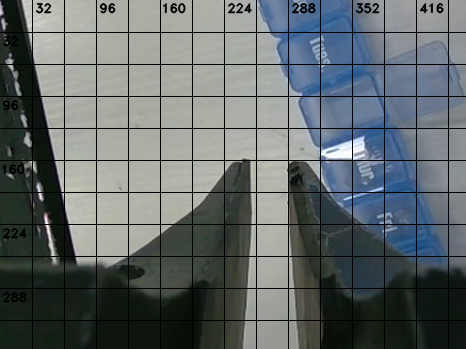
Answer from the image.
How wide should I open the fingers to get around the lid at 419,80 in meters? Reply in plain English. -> From the image, the width of the lid at 419,80 is estimated at 0.027 meters.
